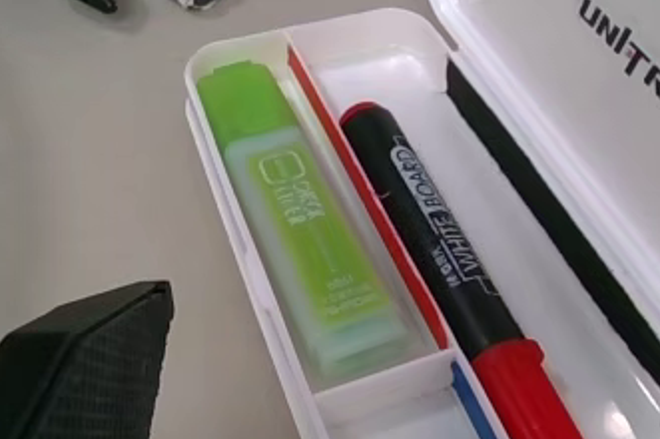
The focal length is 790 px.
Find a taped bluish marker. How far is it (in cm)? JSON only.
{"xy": [465, 396], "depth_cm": 18.8}
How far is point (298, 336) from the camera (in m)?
0.199
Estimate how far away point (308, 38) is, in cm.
26.6
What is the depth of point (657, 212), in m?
0.186
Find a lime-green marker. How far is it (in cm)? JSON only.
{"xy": [345, 322], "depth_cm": 19.2}
